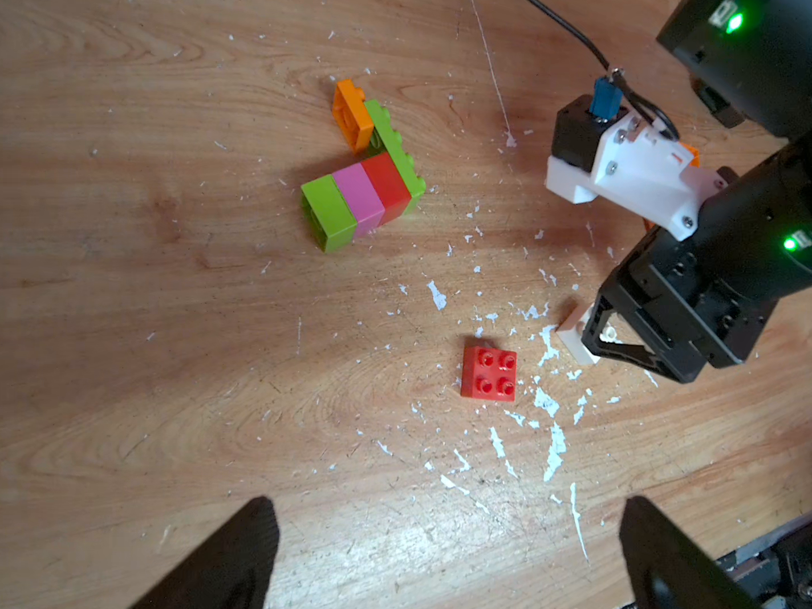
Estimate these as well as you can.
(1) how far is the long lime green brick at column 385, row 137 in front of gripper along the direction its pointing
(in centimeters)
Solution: 20 cm.
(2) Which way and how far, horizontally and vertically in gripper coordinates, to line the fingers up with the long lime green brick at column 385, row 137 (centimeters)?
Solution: 4 cm to the left, then 6 cm up.
